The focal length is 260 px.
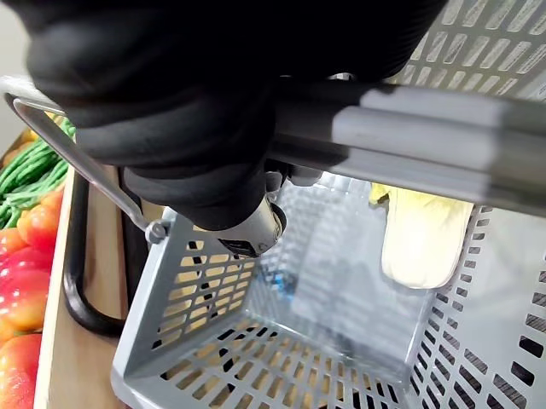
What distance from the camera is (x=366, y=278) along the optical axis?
32.9cm

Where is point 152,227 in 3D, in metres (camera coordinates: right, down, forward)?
(-0.078, 0.009, 0.177)

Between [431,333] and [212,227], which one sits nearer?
[212,227]

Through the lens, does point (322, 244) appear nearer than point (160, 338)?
No

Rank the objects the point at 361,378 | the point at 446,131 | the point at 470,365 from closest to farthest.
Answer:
the point at 446,131
the point at 470,365
the point at 361,378

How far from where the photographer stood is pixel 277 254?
0.366 metres

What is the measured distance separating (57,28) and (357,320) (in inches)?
14.29

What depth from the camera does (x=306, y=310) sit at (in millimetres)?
346

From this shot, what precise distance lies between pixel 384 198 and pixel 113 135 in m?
0.327

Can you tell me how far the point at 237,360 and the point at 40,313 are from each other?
24.6cm

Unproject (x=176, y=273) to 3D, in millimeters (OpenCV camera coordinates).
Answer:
(-76, 51, 219)

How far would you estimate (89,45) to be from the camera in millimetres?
40

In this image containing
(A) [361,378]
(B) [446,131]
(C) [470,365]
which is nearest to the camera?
(B) [446,131]

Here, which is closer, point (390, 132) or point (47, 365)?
point (390, 132)

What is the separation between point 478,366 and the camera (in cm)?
19.5

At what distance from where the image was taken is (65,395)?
21.9 cm

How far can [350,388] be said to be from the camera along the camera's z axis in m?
0.273

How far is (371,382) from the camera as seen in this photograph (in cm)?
28.9

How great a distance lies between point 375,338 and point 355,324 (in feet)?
0.091

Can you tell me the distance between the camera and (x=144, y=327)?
0.682 ft

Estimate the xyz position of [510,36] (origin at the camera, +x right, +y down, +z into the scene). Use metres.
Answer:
(0.177, -0.128, 0.179)

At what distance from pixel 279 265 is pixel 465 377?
22.1 centimetres

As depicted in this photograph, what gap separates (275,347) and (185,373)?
0.386ft
